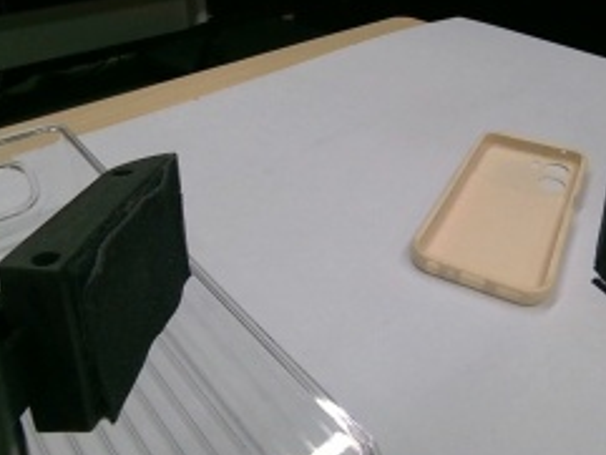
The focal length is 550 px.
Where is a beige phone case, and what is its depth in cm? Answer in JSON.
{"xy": [491, 237], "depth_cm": 34.2}
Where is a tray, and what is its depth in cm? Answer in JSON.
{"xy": [232, 421], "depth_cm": 23.1}
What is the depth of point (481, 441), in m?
0.228
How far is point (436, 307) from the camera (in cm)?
29.1
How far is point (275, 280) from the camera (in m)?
0.303
